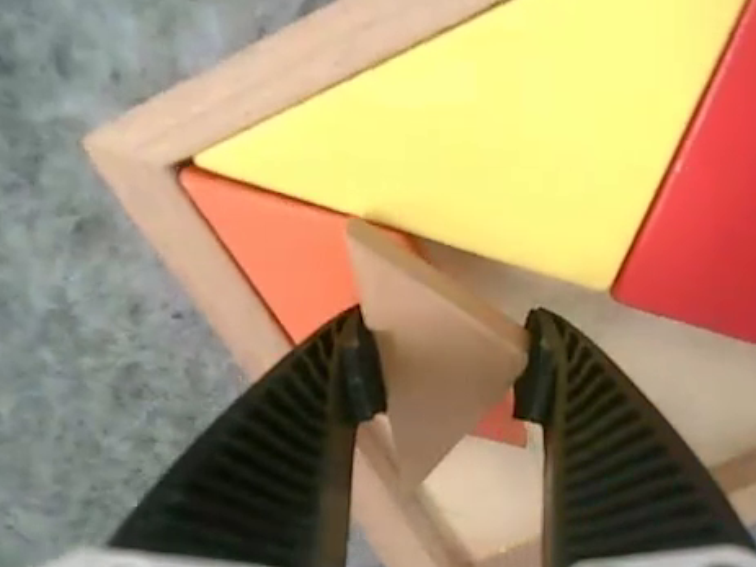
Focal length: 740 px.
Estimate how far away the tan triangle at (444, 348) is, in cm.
11.7
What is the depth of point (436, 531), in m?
0.156
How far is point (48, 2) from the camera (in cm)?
11.6
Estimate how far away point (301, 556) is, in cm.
8.1
